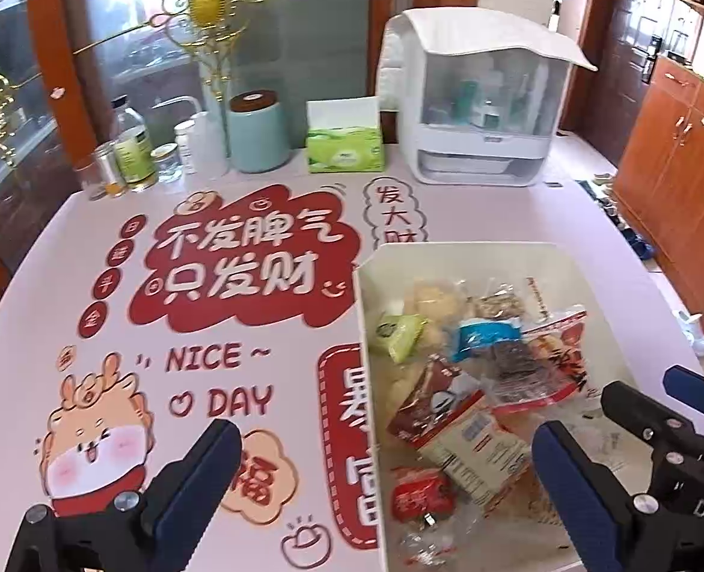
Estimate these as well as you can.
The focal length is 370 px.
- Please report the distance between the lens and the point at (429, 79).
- Estimated at 46 centimetres.
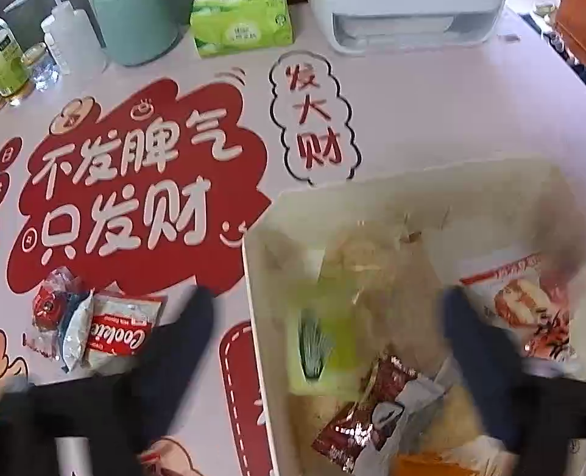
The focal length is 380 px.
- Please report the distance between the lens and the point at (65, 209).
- Estimated at 37 centimetres.
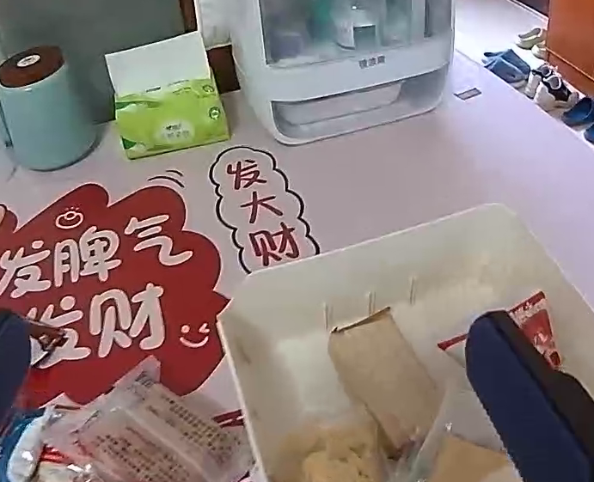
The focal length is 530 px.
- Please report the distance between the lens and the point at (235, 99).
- Estimated at 70 centimetres.
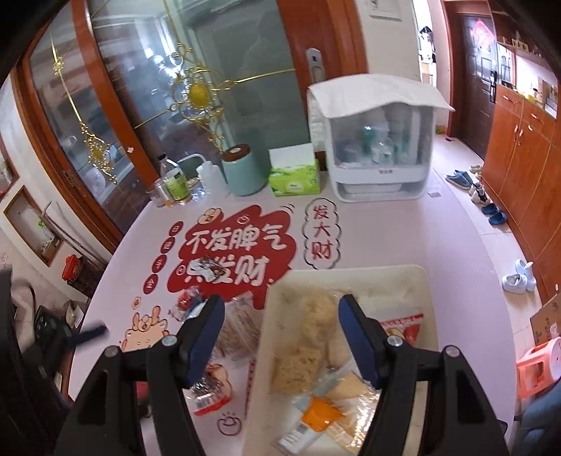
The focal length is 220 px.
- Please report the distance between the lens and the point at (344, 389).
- Estimated at 23 centimetres.
